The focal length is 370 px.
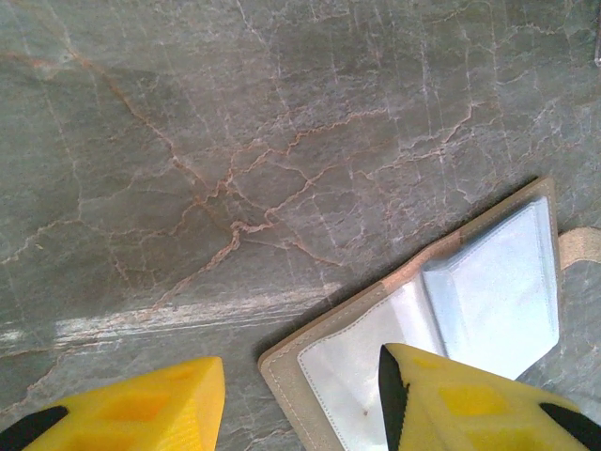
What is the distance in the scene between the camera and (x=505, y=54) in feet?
0.488

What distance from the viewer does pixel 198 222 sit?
0.118 m

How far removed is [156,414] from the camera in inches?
2.48

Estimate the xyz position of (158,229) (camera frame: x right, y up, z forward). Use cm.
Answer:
(-4.2, -0.1, 11.4)

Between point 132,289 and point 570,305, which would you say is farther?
point 570,305

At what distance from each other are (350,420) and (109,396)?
0.386 feet

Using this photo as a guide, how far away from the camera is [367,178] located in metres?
0.138

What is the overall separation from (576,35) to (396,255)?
126 millimetres

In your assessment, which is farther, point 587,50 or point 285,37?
point 587,50

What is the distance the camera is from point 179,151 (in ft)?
0.362

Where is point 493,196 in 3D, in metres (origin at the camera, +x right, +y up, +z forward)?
(0.090, 0.014, 0.168)

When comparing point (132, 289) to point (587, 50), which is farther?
point (587, 50)

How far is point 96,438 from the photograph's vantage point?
58 mm

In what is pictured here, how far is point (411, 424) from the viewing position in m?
0.068

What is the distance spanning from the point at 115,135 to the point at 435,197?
0.121 metres

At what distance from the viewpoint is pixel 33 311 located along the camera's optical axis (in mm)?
106

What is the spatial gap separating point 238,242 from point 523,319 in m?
0.153
